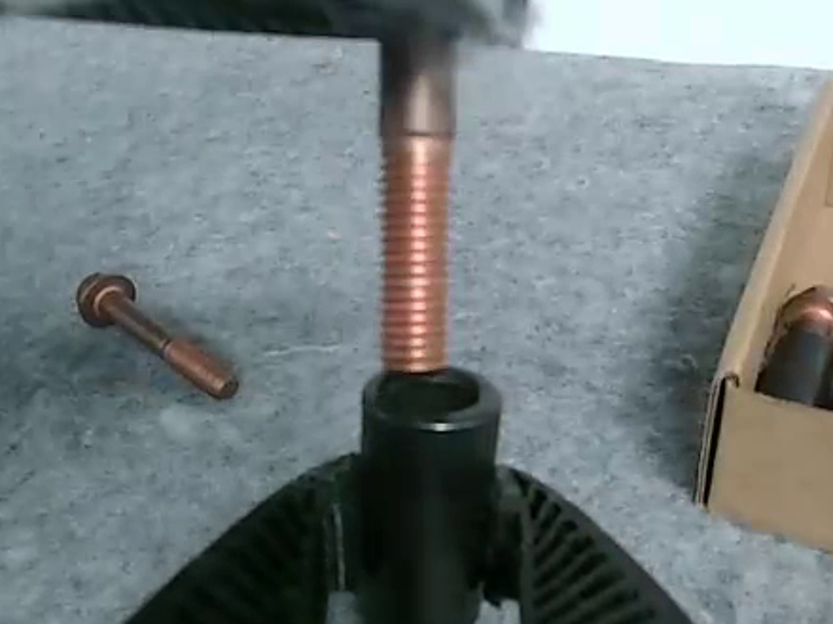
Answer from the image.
> What's farther from the viewpoint: the loose copper bolt at pixel (x=156, y=337) or the upright black cylindrical sleeve at pixel (x=432, y=432)?
The loose copper bolt.
> What's the end-to-end length of the copper hex-head bolt at pixel (x=413, y=222), in centimeters?
4.2 centimeters.
> I'd like to know the distance between the upright black cylindrical sleeve at pixel (x=432, y=432) and the loose copper bolt at pixel (x=156, y=337). Measure in centimeters.
18.6 centimeters.
